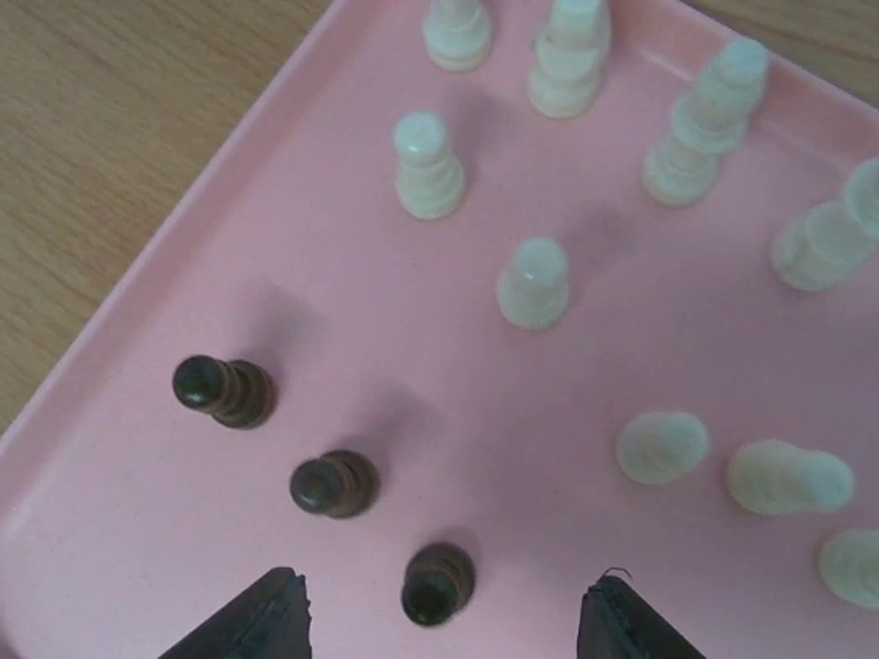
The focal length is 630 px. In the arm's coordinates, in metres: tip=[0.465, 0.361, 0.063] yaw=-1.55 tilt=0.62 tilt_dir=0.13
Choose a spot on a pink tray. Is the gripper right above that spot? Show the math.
Pink tray: at (118, 513)
Where the gripper would land: (458, 588)
Error right in the image ≈ -0.082 m
Error up in the image ≈ 0.011 m
Image right, in the arm's axes = (cos(yaw), sin(yaw)) = (cos(-1.55), sin(-1.55)) = (0.021, -1.000)
Image up, in the arm's axes = (-sin(yaw), cos(yaw)) = (1.000, 0.021)
Move = error right × image right + error up × image up = -0.082 × (0.021, -1.000) + 0.011 × (1.000, 0.021) = (0.009, 0.082) m
New position = tip + move = (0.465, 0.361) + (0.009, 0.082) = (0.474, 0.443) m
Length of the move = √(0.009² + 0.082²) = 0.082 m
Lined up (within 0.02 m)? 0.082 ≥ 0.02, so no
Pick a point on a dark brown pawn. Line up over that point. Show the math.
Dark brown pawn: at (336, 482)
Where the gripper would land: (458, 588)
Error right in the image ≈ -0.024 m
Error up in the image ≈ 0.018 m
Image right, in the arm's axes = (cos(yaw), sin(yaw)) = (cos(-1.55), sin(-1.55)) = (0.021, -1.000)
Image up, in the arm's axes = (-sin(yaw), cos(yaw)) = (1.000, 0.021)
Move = error right × image right + error up × image up = -0.024 × (0.021, -1.000) + 0.018 × (1.000, 0.021) = (0.017, 0.024) m
New position = tip + move = (0.465, 0.361) + (0.017, 0.024) = (0.482, 0.385) m
Length of the move = √(0.017² + 0.024²) = 0.029 m
Lined up already (within 0.02 m)? 0.029 ≥ 0.02, so no
